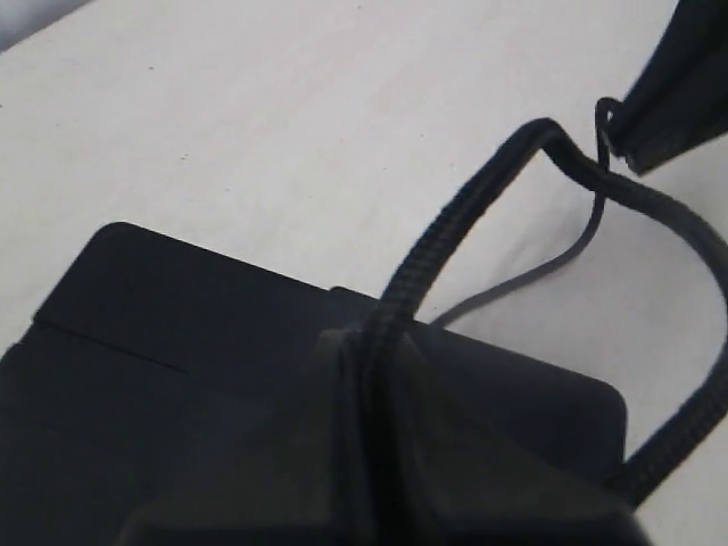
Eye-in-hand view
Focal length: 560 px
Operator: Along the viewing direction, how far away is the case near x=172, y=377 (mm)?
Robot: roughly 236mm
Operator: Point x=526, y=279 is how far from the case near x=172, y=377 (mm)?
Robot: roughly 218mm
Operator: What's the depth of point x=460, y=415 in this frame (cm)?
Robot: roughly 8.0cm
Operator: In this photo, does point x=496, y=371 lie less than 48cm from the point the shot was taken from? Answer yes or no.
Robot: yes
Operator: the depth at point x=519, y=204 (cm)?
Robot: roughly 38.3cm
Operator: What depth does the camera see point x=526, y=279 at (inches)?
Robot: roughly 13.8in
